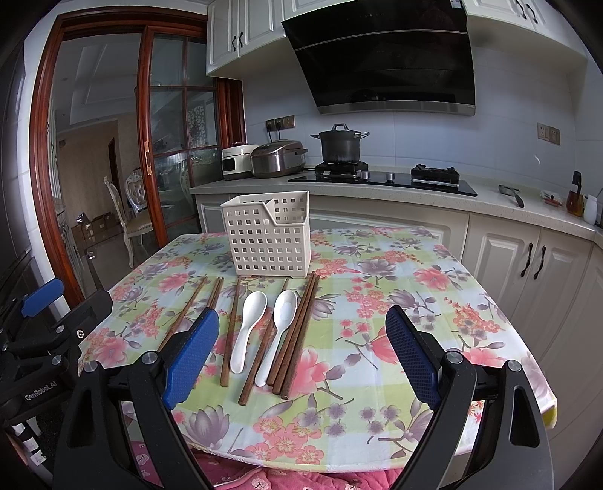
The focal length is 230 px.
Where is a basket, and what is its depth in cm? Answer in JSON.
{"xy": [267, 228], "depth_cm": 40.0}
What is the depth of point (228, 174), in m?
1.436
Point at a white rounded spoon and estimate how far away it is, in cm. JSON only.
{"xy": [254, 307], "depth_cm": 34.1}
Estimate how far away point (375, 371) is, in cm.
23.2
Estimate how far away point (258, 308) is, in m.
0.338
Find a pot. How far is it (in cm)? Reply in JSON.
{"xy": [340, 143], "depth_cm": 99.6}
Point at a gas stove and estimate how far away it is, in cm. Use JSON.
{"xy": [421, 177], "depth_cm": 85.5}
